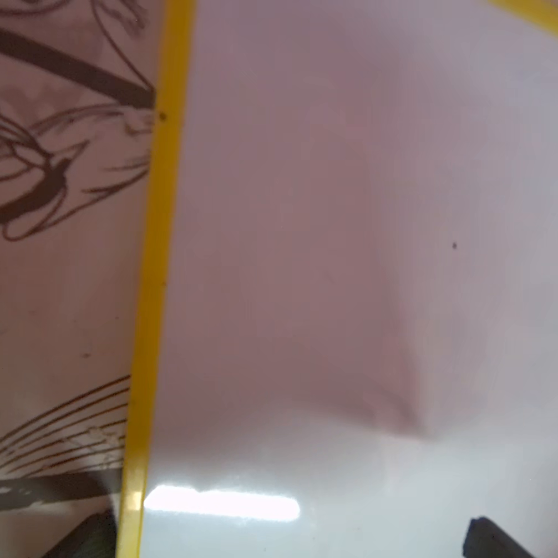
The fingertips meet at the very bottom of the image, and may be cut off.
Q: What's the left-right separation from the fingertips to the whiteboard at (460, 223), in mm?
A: Measured left/right from the fingertips, the whiteboard sits 47 millimetres right.
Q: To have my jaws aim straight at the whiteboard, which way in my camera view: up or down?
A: For the jaws to point directly at the whiteboard, the camera frame direction is up.
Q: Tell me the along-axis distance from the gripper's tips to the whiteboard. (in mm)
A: Projected onto the approach axis, the distance from the fingertips to the whiteboard comes to 44 millimetres.
